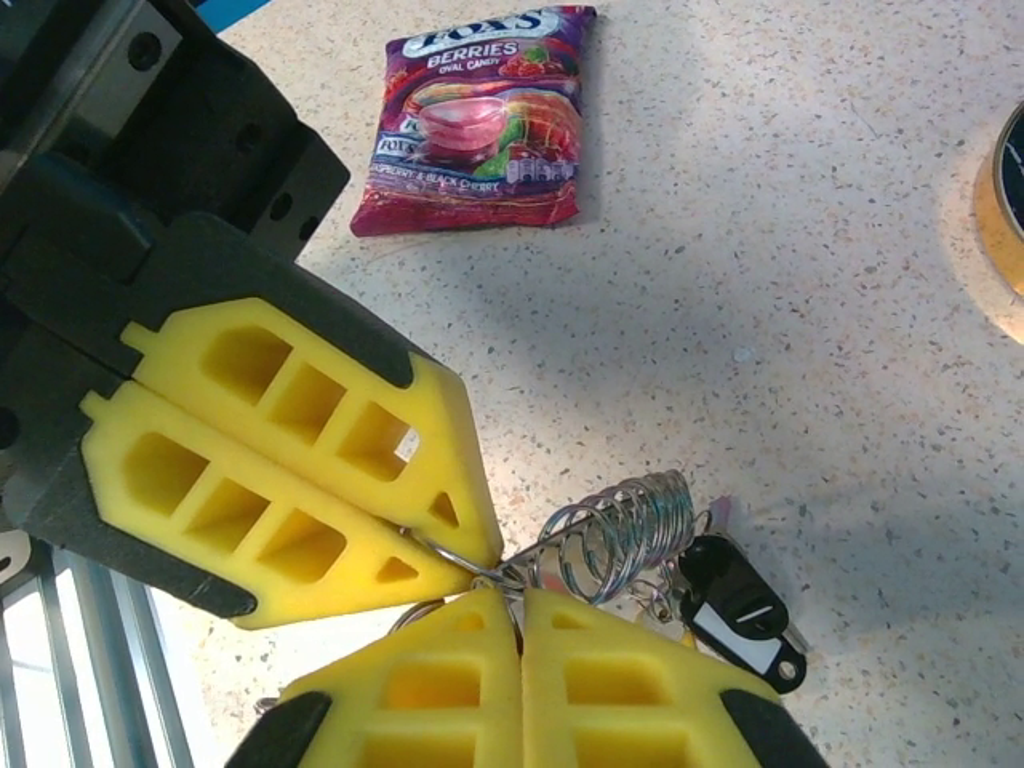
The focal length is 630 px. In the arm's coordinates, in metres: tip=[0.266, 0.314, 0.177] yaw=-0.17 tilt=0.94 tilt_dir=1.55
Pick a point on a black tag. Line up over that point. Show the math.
Black tag: at (740, 612)
Where the gripper would land: (609, 670)
Gap right in the picture ≈ 0.051 m
Gap up in the picture ≈ 0.019 m
Picture right, in the arm's axes = (cos(yaw), sin(yaw)) = (cos(-0.17), sin(-0.17)) = (0.986, -0.169)
Picture up, in the arm's axes = (-sin(yaw), cos(yaw)) = (0.169, 0.986)
Move = gap right · picture right + gap up · picture up = 0.051 · (0.986, -0.169) + 0.019 · (0.169, 0.986) = (0.053, 0.010) m
Goal = tip + move = (0.266, 0.314) + (0.053, 0.010) = (0.319, 0.324) m
Distance to move = √(0.053² + 0.010²) = 0.054 m
Lined up already (within 0.02 m)? 0.054 ≥ 0.02, so no
